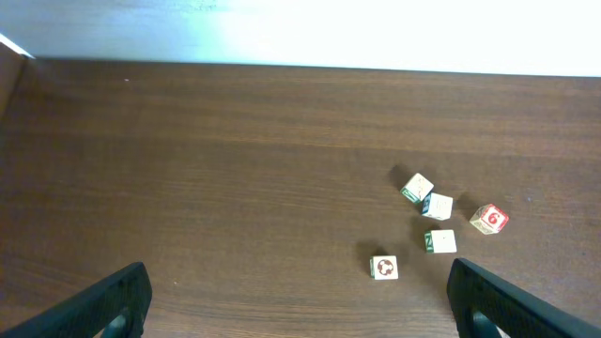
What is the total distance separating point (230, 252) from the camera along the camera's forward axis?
45.5 cm

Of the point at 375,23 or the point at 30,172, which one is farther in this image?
the point at 30,172

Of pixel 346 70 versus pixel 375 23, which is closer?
pixel 375 23

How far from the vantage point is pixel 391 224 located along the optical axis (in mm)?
455

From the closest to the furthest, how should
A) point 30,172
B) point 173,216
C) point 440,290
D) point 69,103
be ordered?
point 440,290 < point 173,216 < point 30,172 < point 69,103

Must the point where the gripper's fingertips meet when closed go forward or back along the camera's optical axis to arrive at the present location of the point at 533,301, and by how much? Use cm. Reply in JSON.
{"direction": "back", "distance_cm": 2.7}

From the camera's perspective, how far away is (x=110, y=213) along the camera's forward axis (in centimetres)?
48.1

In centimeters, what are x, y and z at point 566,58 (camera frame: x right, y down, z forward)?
(41.7, -17.5, 47.5)

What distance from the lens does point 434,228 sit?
45.0 cm

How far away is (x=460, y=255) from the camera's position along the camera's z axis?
1.434 ft

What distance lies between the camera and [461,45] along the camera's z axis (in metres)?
0.466

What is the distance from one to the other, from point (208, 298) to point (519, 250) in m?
0.453

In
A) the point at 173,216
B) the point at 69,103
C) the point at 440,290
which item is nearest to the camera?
the point at 440,290

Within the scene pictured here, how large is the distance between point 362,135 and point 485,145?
0.196 metres

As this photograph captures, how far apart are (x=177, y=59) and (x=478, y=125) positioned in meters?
0.538

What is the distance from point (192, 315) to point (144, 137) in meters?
0.301

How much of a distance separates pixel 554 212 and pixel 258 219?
0.443m

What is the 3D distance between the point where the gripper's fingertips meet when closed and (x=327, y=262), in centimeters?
36.5

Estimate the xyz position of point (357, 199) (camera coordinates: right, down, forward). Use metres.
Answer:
(0.086, 0.045, 0.469)

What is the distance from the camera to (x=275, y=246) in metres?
0.454

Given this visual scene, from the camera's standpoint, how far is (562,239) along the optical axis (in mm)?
437

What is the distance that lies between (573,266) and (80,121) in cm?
81.5

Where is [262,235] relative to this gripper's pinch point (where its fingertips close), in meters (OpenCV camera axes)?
(-0.058, 0.065, 0.365)

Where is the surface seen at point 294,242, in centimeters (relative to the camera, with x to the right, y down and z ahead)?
(-1.0, 10.8, 45.5)

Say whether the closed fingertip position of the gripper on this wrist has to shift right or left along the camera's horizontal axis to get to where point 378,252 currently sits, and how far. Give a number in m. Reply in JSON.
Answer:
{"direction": "right", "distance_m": 0.114}

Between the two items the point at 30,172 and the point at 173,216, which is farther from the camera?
the point at 30,172

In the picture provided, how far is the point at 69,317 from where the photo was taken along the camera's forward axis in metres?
0.063
